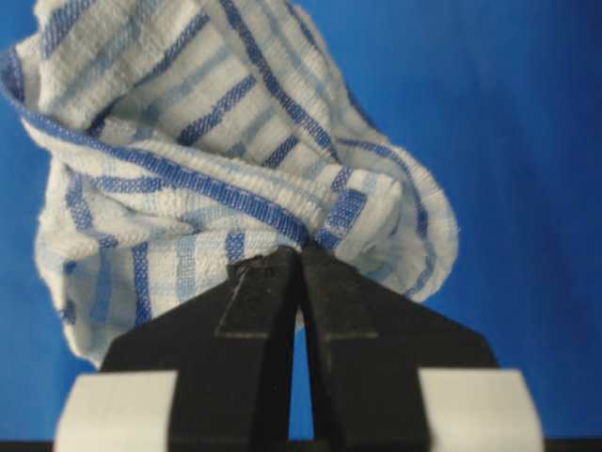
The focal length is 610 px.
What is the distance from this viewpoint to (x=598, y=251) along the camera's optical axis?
0.44 m

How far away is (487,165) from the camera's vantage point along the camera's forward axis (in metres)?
0.45

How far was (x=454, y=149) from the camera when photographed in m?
0.46

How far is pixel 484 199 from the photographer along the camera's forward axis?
0.45m

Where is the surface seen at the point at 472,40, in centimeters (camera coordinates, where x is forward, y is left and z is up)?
(49.2, -14.1, 15.6)

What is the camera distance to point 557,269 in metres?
0.43

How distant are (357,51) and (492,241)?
18.1cm

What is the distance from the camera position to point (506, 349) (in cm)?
40.8

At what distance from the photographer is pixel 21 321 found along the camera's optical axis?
1.292 feet

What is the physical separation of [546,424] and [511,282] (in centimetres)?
9.5

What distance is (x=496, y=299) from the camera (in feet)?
1.38

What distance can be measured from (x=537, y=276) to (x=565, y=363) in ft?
0.20

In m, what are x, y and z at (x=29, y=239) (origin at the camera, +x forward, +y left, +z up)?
(0.412, 0.181, -0.003)

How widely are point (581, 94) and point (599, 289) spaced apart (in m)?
0.16

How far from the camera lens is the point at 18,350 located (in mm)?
388

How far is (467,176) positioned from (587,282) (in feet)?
0.36

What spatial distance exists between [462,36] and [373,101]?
0.10 metres

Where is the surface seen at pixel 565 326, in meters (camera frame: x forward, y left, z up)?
(0.417, -0.183, -0.062)
